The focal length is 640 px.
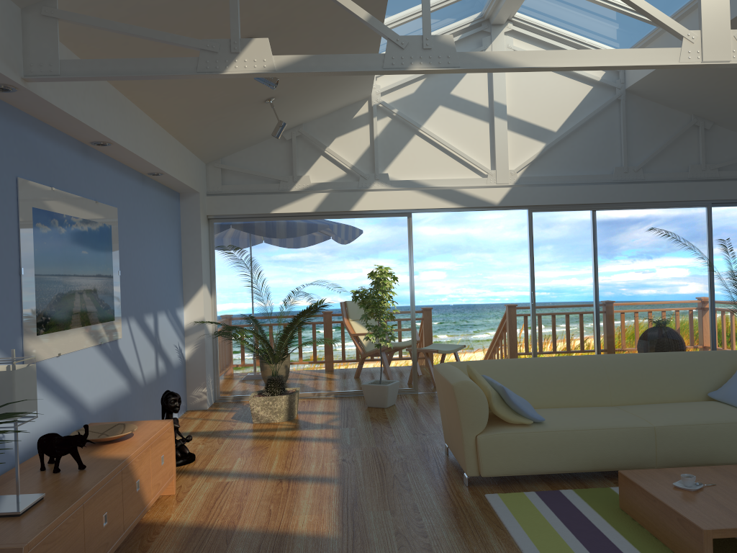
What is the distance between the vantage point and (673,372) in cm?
455

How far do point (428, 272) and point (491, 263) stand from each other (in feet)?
4.38

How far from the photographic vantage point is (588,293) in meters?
7.03

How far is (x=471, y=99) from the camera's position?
7.00 meters

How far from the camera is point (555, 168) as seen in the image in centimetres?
704

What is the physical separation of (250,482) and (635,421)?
2.44 m

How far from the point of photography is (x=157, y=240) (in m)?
5.60

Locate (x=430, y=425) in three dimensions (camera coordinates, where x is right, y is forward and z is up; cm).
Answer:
(53, 545, -127)

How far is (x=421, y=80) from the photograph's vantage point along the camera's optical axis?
6.98m

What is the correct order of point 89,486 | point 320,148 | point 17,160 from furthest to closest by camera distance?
point 320,148 > point 17,160 > point 89,486

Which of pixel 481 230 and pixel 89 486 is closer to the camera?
pixel 89 486

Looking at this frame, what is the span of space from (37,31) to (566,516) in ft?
11.4

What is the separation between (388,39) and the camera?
2.94 m

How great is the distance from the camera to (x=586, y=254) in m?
7.03

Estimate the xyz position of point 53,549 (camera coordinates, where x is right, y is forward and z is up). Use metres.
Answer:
(-1.12, 2.28, -0.97)

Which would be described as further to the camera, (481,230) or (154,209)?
(481,230)

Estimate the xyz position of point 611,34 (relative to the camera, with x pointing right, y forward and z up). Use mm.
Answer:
(2522, 6626, 2507)

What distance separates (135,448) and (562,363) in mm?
2918

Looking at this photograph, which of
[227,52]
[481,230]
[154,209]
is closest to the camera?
[227,52]

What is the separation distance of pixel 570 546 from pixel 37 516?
226cm

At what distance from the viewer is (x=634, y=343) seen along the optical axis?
7052mm

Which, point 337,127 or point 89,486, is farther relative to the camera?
point 337,127

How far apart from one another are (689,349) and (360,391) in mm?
3676
